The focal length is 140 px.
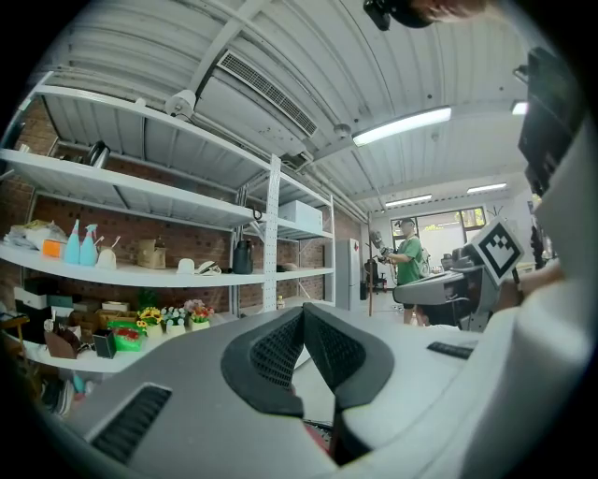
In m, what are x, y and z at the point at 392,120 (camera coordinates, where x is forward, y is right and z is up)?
(1.064, 0.962, 1.236)

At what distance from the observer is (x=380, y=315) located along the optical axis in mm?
2400

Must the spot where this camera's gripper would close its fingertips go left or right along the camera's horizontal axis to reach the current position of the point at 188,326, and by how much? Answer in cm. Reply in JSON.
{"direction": "left", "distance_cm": 80.6}

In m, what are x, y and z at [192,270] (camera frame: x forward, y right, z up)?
(0.689, -0.617, -0.185)

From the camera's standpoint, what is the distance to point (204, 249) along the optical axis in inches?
46.51

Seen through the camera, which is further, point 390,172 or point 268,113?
point 390,172

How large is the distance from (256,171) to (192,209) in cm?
59.6

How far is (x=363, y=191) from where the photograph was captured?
11.577 ft

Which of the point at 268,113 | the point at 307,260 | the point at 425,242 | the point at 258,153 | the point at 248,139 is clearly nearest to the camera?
the point at 268,113

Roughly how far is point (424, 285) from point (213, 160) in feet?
4.322

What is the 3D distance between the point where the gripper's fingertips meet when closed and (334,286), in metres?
1.688

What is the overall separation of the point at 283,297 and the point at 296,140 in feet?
6.814

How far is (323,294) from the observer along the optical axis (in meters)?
2.688

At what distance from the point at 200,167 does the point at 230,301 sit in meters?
1.252

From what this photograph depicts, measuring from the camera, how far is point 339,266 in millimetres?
2483

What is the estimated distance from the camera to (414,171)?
2.416 m

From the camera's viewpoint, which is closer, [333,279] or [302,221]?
[302,221]

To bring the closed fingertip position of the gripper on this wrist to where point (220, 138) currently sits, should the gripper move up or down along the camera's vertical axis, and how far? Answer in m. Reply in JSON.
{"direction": "up", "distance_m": 0.685}

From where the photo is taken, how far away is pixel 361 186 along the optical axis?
327.9 cm

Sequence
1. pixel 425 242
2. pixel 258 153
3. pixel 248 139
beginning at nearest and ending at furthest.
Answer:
pixel 248 139 < pixel 258 153 < pixel 425 242

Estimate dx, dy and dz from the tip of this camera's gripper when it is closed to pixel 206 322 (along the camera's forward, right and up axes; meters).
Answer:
(0.666, -0.650, -0.516)

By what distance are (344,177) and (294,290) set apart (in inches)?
98.86

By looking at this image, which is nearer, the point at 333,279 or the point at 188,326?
the point at 188,326

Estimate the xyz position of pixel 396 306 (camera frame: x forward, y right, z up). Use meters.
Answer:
(2.756, 2.237, -1.585)

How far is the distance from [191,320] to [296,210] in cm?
124.2

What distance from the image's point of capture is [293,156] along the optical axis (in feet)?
6.537

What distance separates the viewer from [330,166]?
2.563 meters
